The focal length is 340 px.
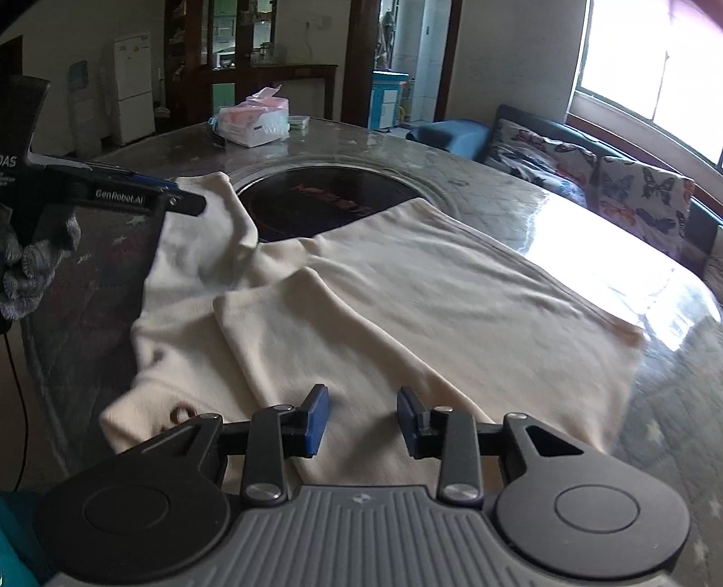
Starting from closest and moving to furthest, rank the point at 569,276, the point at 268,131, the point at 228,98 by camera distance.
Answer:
the point at 569,276 → the point at 268,131 → the point at 228,98

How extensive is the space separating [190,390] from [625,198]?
79.16 inches

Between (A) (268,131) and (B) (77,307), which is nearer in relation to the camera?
(B) (77,307)

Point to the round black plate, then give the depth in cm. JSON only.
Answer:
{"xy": [316, 198], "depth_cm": 37.1}

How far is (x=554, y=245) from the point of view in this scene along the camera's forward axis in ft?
1.146

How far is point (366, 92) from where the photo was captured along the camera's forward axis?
2278 millimetres

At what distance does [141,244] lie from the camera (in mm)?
279

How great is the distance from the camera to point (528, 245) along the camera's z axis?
0.336m

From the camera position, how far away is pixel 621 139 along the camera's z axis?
1498 millimetres

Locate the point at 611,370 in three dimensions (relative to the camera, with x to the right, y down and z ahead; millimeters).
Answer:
(188, 43, 199)

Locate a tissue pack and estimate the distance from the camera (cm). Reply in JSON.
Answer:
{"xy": [255, 120], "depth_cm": 48.5}

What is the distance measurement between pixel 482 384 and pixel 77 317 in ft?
1.015

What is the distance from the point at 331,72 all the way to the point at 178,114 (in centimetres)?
258.3

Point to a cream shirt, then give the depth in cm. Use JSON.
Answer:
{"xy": [388, 289], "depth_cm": 24.8}

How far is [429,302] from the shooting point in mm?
240

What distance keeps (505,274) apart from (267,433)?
254 mm

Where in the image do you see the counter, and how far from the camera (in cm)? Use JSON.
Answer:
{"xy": [519, 198], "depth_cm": 44.4}

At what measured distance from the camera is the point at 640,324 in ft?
0.843

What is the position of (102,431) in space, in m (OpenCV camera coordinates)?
(-0.152, 0.069, 0.143)

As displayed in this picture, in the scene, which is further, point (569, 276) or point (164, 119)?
point (164, 119)

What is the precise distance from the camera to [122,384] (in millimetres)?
169
